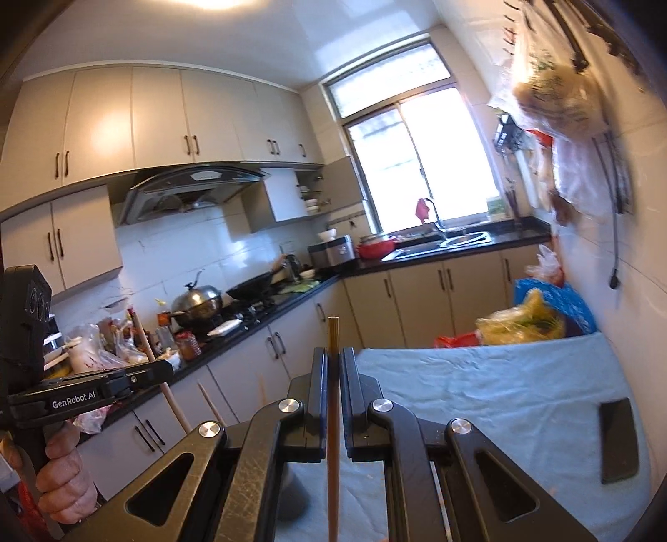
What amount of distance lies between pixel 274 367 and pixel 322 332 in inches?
17.08

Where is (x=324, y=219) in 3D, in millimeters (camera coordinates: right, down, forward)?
(-40, -649, 2364)

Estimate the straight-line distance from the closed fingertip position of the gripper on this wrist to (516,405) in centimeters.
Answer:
42.6

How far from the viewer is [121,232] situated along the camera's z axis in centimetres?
107.6

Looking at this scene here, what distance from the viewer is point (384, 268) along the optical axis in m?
1.624

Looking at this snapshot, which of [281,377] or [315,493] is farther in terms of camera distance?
[281,377]

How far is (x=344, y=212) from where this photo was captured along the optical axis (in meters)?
2.237

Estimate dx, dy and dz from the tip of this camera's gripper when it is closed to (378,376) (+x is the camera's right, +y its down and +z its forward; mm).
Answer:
(122, 181, 466)

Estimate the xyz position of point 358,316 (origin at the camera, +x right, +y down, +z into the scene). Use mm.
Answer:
(217, 209, 1871)

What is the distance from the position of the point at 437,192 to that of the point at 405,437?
2118mm

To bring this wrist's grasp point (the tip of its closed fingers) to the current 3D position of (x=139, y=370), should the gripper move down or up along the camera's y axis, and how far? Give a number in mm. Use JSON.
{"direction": "down", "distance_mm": 27}

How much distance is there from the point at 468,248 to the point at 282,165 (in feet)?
4.666

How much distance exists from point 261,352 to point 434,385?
2.953ft

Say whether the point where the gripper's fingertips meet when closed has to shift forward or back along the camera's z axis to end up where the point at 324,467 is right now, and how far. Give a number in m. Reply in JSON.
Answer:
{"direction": "forward", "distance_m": 0.233}

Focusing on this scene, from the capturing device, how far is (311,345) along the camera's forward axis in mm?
1492

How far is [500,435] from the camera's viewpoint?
0.958ft

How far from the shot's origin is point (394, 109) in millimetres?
1745

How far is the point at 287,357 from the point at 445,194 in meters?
1.668

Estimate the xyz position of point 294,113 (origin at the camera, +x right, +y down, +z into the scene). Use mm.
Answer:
(-301, -1551, 1884)

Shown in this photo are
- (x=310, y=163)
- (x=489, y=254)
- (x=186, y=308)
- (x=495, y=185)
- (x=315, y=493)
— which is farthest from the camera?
(x=310, y=163)

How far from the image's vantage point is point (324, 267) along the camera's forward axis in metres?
1.796

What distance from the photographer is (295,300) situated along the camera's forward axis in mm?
1425

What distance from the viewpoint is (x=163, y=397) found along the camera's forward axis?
76.4 centimetres

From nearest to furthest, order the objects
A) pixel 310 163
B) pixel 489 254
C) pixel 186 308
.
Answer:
pixel 186 308, pixel 489 254, pixel 310 163

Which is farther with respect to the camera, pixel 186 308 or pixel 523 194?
pixel 523 194

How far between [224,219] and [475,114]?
2.039 meters

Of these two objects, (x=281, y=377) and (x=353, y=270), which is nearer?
(x=281, y=377)
